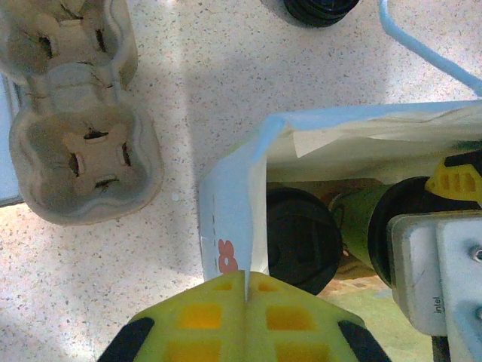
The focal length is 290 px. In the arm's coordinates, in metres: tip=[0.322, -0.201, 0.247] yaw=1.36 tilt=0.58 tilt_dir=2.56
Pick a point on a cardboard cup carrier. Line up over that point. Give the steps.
Cardboard cup carrier: pixel (76, 143)
Going straight down, the gripper lands at: (196, 225)
Gap right in the picture ≈ -0.112 m
Gap up in the picture ≈ 0.077 m
Picture right, in the arm's axes = (cos(yaw), sin(yaw)) = (cos(1.36), sin(1.36)) = (0.209, 0.978)
Picture up, in the arm's axes = (-sin(yaw), cos(yaw)) = (-0.978, 0.209)
Move = gap right × picture right + gap up × picture up = -0.112 × (0.209, 0.978) + 0.077 × (-0.978, 0.209) = (-0.099, -0.093) m
Goal = tip + move = (0.322, -0.201) + (-0.099, -0.093) = (0.223, -0.294) m
Length of the move = √((-0.099)² + (-0.093)²) = 0.136 m
Already lined up (within 0.02 m)? 0.136 ≥ 0.02, so no
